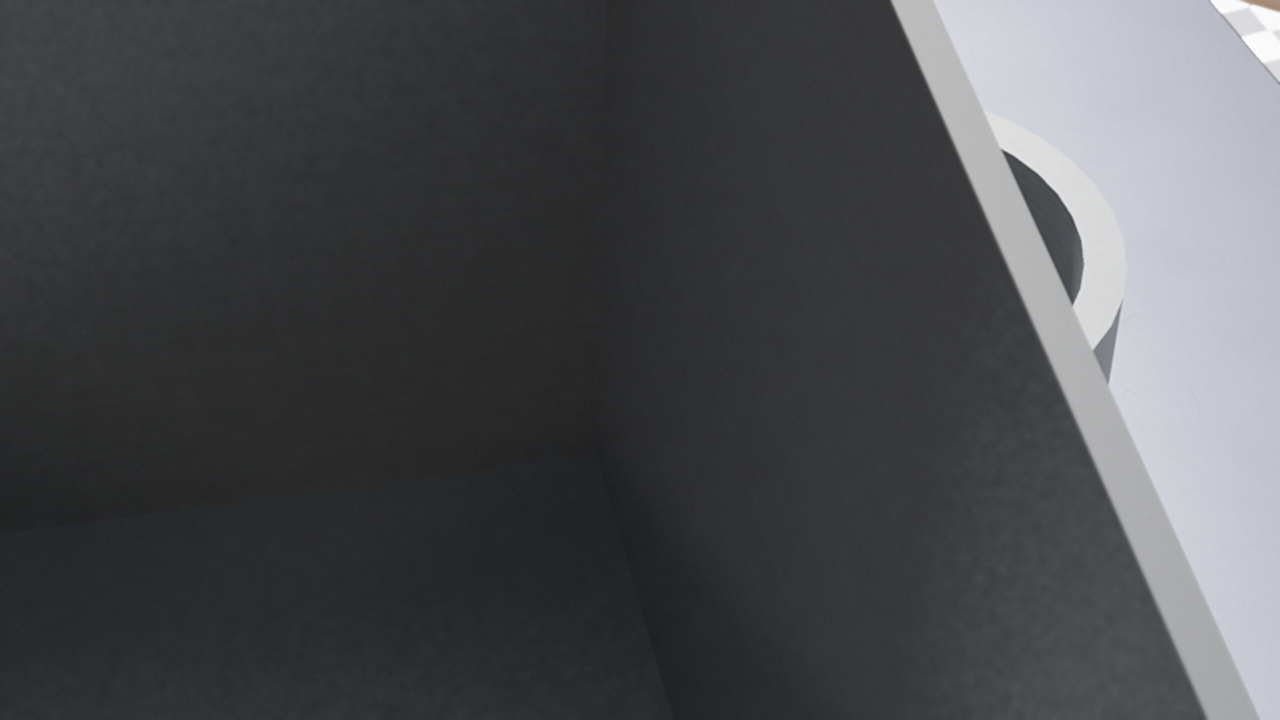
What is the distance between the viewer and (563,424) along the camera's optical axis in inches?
24.98

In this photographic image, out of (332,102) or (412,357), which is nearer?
(332,102)

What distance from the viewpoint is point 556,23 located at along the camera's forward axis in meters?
0.570

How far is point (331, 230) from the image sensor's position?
1.936 ft

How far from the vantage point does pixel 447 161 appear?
0.585 meters

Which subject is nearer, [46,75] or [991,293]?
[991,293]

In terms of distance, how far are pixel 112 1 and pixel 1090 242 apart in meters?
0.185

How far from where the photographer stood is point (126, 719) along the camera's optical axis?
0.591 m

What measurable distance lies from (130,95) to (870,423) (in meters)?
0.184

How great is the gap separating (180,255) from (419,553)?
7.4 centimetres

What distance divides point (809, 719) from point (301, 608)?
0.505 feet

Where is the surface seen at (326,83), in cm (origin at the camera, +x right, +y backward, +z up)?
(-5.2, -56.8, 4.6)

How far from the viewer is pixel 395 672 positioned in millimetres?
601

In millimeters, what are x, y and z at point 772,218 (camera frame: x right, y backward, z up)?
(18, -464, 19)

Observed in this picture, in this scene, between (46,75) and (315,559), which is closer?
(46,75)

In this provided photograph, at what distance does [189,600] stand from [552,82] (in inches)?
4.58

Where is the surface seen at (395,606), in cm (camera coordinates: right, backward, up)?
(-4.4, -61.2, -4.4)

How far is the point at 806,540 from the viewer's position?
1.540ft

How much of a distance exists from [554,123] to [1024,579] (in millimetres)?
235

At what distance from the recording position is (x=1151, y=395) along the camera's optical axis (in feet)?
2.171

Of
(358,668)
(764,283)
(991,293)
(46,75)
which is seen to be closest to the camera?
(991,293)

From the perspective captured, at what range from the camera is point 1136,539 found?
12.89 inches

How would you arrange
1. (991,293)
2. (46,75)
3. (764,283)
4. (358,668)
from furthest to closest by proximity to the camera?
1. (358,668)
2. (46,75)
3. (764,283)
4. (991,293)
